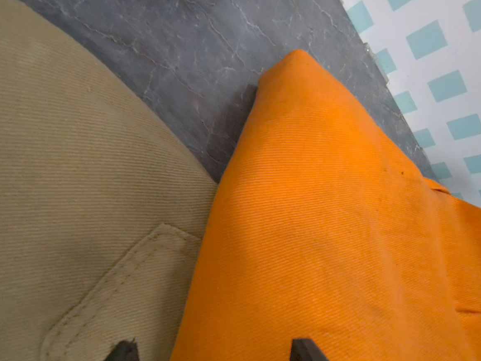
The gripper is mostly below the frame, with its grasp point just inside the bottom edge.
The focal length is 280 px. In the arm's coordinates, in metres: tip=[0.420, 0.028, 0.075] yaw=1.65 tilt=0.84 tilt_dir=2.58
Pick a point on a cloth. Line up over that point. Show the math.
Cloth: pixel (448, 302)
Spot straight below the gripper: (157, 329)
Offset right in the picture ≈ 0.221 m
Offset up in the picture ≈ -0.003 m
Picture right, in the arm's axes = (cos(yaw), sin(yaw)) = (cos(1.65), sin(1.65)) = (-0.079, 0.997)
Picture up, in the arm's axes = (-sin(yaw), cos(yaw)) = (-0.997, -0.079)
Move = offset right * picture right + offset up * picture up = 0.221 * (-0.079, 0.997) + (-0.003) * (-0.997, -0.079) = (-0.014, 0.221) m
Target = tip + move = (0.420, 0.028) + (-0.014, 0.221) = (0.406, 0.249) m
Distance to move = sqrt((-0.014)^2 + 0.221^2) = 0.221 m
Already lined up (within 0.02 m)? 0.221 >= 0.02, so no
